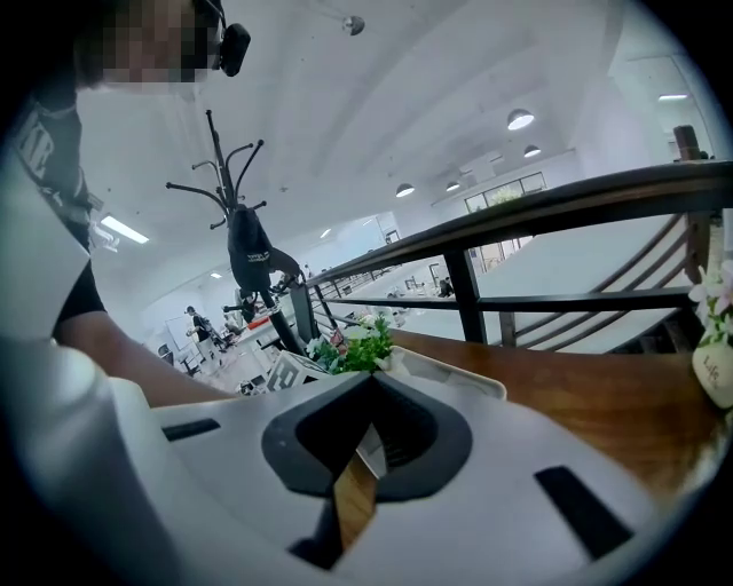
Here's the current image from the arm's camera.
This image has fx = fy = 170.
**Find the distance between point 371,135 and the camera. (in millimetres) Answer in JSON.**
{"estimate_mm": 2974}

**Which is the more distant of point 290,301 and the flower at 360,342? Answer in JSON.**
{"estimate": "point 290,301"}

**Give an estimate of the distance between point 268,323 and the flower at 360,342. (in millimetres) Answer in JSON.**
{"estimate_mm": 1984}

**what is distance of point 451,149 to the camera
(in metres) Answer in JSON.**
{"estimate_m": 3.681}

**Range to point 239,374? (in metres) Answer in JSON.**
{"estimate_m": 2.424}

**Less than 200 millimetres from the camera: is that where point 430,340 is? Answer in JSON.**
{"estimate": false}

